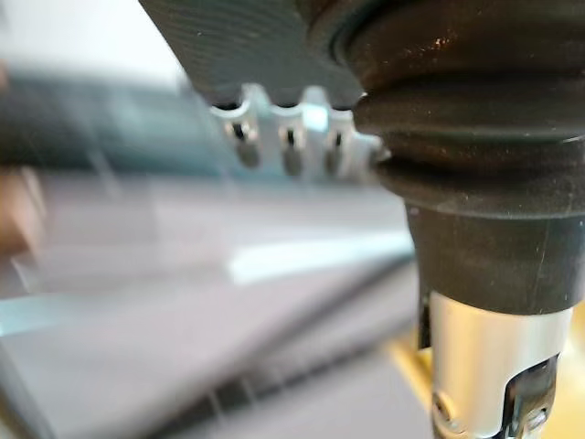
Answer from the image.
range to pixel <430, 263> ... 0.065 m
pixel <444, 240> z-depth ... 0.060 m
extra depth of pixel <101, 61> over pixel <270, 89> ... 0.096 m
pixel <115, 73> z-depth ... 0.207 m
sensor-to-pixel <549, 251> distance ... 0.051 m
